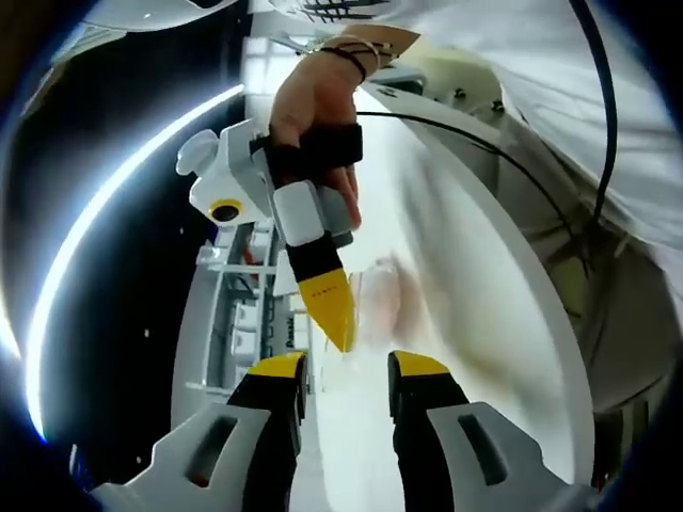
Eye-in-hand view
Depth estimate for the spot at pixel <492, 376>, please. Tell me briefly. The spot at pixel <492, 376> appears at a camera distance of 0.09 m.
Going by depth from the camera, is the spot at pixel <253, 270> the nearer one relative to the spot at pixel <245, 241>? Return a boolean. true
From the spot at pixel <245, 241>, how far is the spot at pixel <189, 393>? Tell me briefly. Straight-line distance, the spot at pixel <245, 241> to the spot at pixel <189, 393>: 2.76 m.
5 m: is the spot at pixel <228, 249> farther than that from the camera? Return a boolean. false
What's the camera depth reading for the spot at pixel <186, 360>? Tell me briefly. The distance from the camera to the spot at pixel <186, 360> is 2.55 m.
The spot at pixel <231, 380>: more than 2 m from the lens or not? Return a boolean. true
